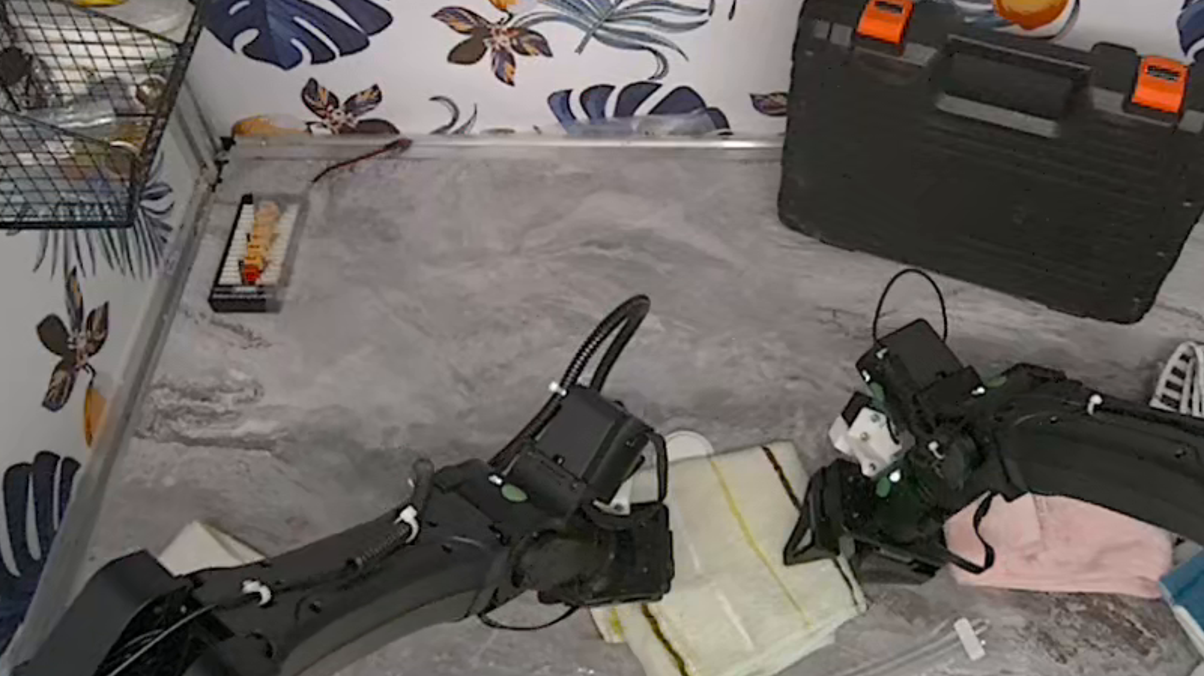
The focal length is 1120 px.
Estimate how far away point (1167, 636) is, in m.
0.90
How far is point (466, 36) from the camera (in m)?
1.18
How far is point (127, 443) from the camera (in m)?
1.03
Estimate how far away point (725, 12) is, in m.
1.14
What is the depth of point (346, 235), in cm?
116.0
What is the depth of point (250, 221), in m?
1.16
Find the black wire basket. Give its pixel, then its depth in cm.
(30, 60), 85.4 cm
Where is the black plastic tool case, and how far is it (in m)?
(901, 135), 0.938 m
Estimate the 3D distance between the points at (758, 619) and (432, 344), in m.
0.41
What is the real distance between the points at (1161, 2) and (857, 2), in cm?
37.2
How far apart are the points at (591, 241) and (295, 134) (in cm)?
38.7
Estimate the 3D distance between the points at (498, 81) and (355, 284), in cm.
27.3
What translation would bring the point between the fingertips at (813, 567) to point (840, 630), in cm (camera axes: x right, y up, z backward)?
1.7, -4.0, 3.4
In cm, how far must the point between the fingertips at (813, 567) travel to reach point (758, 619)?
7.2
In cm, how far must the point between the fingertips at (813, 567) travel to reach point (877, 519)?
11.0
